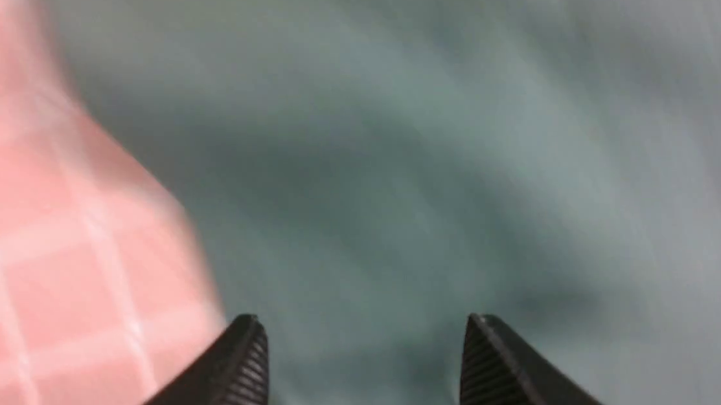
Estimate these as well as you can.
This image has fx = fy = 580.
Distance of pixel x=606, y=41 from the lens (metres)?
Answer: about 0.162m
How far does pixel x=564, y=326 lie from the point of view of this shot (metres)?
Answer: about 0.173m
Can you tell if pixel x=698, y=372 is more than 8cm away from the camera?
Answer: yes
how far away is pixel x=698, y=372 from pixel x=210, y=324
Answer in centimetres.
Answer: about 14.8cm
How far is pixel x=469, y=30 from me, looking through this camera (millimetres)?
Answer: about 168mm
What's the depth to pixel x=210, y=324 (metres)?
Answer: about 0.194m
